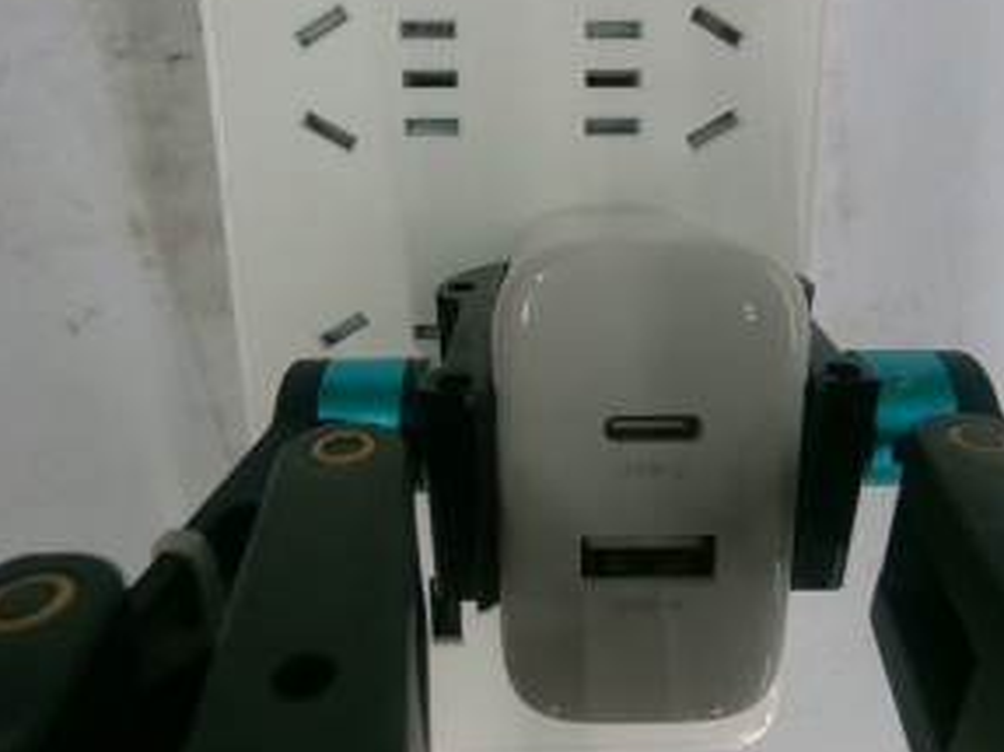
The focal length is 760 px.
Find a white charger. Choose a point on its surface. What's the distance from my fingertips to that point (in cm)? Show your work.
Where the fingertips would meet: at (615, 410), depth ≈ 11.2 cm
White charger: at (652, 316), depth ≈ 8.2 cm
Forward = object depth - fingertip depth = 8.2 - 11.2 = -3.0 cm
Right of the fingertips ≈ 0.2 cm
Down from the fingertips ≈ -1.2 cm
Distance = √(forward² + right² + down²) = √((-3.0)² + 0.2² + (-1.2)²) = 3.2 cm
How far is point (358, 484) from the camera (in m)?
0.07
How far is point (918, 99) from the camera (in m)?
0.13
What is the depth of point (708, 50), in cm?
10.4
